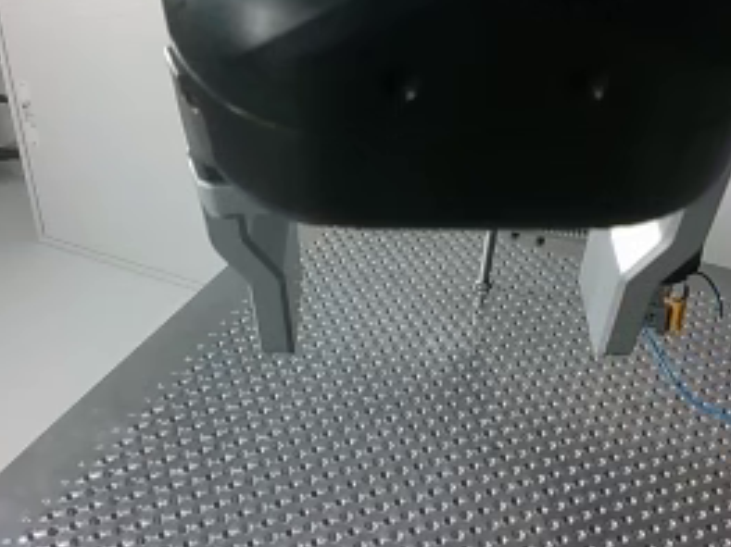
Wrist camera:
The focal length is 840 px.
(1) Tell me the distance from the camera to point (x=429, y=237). Give it in feet. Roughly is fine.
Solution: 3
(2) Camera-wise, point (x=515, y=509) or point (x=98, y=245), which is closer?
Solution: point (x=515, y=509)
(3) Camera distance of point (x=87, y=140)? Give it in feet. Roughly is fine.
Solution: 6
(4) Checking: how far is point (x=120, y=456) from my camera right now? Give it in feet. Roughly is fine.
Solution: 2
(5) depth from camera for point (x=145, y=109)
Give it in feet. Roughly is fine.
Solution: 6
(6) Work out how far point (x=165, y=159) is from the camera's viewpoint. Give it in feet. Roughly is fine.
Solution: 6
